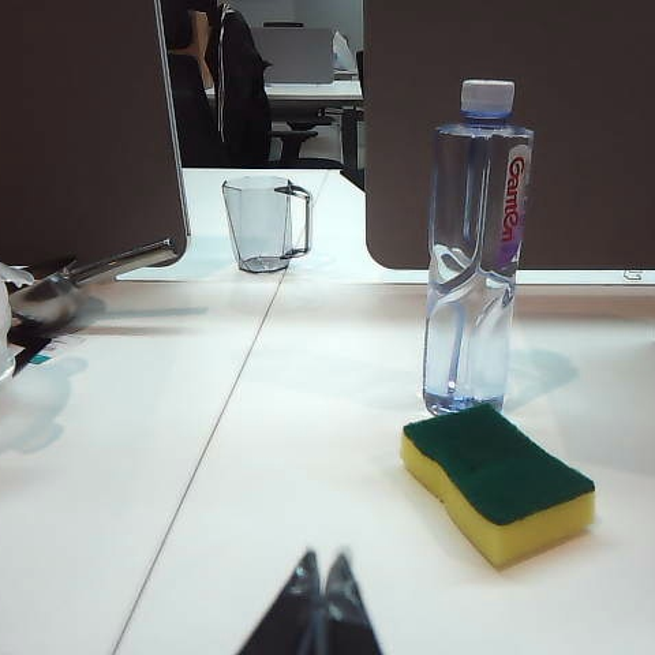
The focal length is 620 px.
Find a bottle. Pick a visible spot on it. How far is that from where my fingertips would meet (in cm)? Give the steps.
Where the fingertips would meet: pixel (323, 577), depth ~ 9.5 cm
Bottle: pixel (474, 251), depth ~ 40.4 cm
Ahead = object depth - fingertip depth = 40.4 - 9.5 = 30.9 cm
Right of the fingertips ~ 6.8 cm
Down from the fingertips ~ -8.9 cm
Straight-line distance = sqrt(ahead**2 + right**2 + down**2) = sqrt(30.9**2 + 6.8**2 + (-8.9)**2) = 32.9 cm
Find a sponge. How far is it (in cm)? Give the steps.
Pixel: (498, 481)
Edges: (447, 415), (559, 544)
Size in pixels = sqrt((559 - 447)**2 + (544 - 415)**2) = 171 px
True size ~ 10.2 cm
Depth = focal length * true size / size in pixels = 620 * 10.2 / 171 = 37.0 cm
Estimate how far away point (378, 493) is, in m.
0.384
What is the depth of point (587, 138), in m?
0.645
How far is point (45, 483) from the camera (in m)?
0.393
